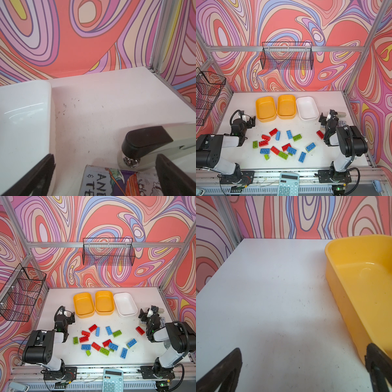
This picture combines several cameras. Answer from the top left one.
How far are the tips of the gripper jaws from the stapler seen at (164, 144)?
Approx. 9.7 centimeters.
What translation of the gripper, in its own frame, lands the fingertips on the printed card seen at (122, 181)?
Right 2.5 centimeters / down 6.7 centimeters / forward 1.9 centimeters.
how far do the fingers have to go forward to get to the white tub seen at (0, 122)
Approx. 14.1 centimeters.
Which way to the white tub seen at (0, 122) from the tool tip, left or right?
Left.
